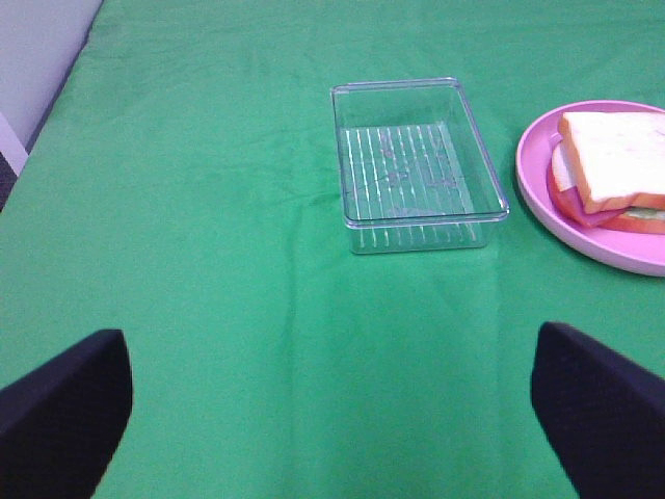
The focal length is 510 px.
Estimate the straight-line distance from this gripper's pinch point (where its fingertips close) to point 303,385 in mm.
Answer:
267

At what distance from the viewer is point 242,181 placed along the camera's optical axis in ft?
1.68

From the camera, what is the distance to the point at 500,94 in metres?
0.60

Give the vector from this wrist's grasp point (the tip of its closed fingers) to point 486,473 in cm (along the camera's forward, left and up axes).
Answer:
(21.3, -10.1, -12.7)

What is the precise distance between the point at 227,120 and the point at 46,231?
0.710 feet

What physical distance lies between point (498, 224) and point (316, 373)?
0.623 feet

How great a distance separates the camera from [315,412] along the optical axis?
1.183 feet

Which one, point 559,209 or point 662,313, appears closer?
point 662,313

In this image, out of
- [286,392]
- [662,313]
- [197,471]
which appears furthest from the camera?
[662,313]

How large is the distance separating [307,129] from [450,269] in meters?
0.23

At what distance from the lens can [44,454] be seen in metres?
0.09

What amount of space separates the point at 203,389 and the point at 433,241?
22.0cm

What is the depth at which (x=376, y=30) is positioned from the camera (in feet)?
2.29

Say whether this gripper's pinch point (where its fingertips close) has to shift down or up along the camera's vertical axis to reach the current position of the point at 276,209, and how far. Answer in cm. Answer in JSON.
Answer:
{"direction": "up", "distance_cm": 4.8}

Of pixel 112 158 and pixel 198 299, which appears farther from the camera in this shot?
pixel 112 158

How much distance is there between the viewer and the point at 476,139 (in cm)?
47.3

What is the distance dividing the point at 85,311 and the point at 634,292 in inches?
17.46

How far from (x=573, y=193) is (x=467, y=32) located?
32.8cm

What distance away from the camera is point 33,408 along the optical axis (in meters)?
0.08

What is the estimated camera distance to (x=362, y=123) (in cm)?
55.9

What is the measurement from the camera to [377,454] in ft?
1.12

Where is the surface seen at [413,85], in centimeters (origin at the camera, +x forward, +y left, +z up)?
(53.4, -8.6, 14.6)

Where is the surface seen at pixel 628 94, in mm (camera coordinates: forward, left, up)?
(592, -340, 152)

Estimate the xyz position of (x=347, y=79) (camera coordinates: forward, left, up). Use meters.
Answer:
(0.624, -0.021, 0.179)

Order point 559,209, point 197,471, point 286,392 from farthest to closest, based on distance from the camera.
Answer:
point 559,209, point 286,392, point 197,471

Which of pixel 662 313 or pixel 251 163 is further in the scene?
pixel 251 163

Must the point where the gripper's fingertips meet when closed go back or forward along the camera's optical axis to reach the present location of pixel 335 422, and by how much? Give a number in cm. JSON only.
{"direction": "forward", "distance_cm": 23.5}
